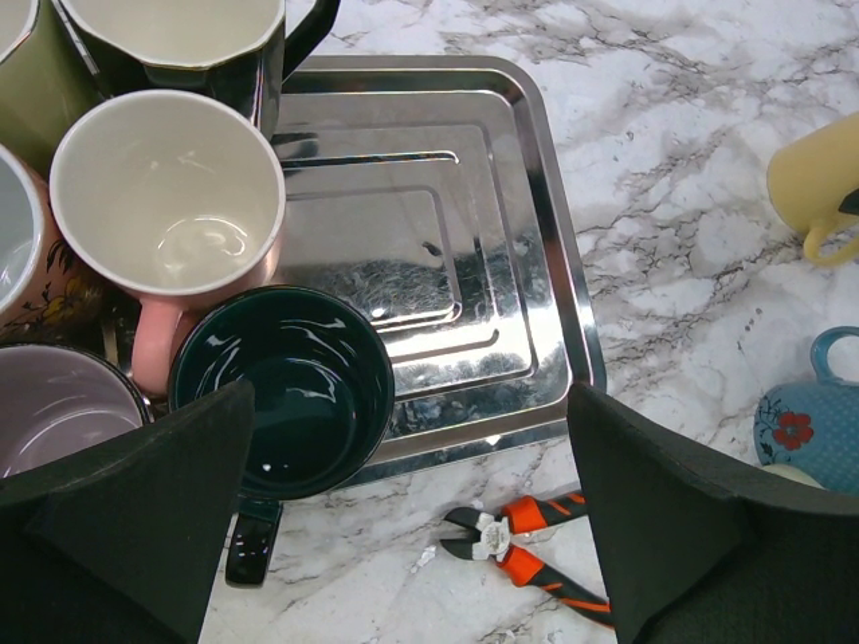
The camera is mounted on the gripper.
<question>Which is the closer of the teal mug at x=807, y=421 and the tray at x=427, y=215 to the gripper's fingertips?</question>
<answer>the tray</answer>
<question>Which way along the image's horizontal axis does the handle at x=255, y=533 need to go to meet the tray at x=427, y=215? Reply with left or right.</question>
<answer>right</answer>
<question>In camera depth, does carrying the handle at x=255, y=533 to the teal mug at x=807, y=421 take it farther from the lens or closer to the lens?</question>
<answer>farther</answer>
